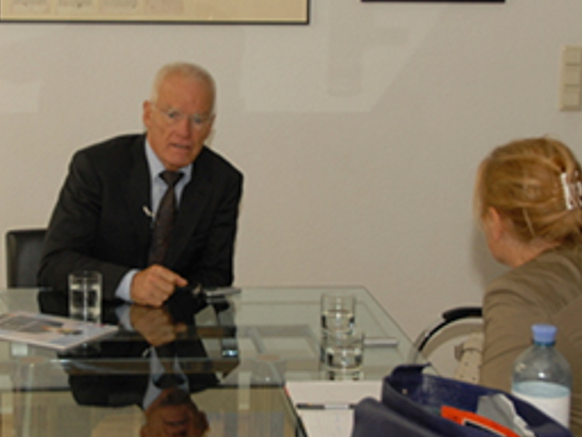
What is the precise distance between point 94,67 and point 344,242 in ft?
3.58

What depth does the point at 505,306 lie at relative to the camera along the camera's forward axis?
68.4 inches

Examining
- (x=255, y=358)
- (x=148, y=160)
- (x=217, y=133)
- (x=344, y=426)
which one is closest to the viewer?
(x=344, y=426)

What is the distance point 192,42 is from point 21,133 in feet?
2.21

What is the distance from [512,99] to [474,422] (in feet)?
8.34

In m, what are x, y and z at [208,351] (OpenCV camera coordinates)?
(-0.18, 0.28, 2.20)

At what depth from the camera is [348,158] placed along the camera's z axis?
3697 mm

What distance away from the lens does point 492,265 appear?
3821 mm

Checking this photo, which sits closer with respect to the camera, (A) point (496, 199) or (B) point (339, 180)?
(A) point (496, 199)

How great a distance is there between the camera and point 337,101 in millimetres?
3650

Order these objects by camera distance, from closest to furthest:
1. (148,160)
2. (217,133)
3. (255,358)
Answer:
(255,358) → (148,160) → (217,133)

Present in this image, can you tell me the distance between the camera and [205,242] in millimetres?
2945

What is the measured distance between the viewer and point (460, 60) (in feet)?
12.1

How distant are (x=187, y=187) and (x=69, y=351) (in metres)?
0.85

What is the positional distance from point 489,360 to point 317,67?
2040 millimetres

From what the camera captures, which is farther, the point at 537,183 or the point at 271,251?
the point at 271,251

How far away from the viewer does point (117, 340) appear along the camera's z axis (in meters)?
2.25

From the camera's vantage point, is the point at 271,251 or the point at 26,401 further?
the point at 271,251

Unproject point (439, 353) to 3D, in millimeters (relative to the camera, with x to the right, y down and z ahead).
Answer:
(537, 488, 3865)

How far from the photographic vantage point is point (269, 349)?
2.26m

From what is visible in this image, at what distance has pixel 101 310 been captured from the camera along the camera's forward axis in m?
2.47

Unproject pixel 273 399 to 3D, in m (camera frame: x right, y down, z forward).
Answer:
(-0.03, 0.34, 1.99)

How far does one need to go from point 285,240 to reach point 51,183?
2.81 feet
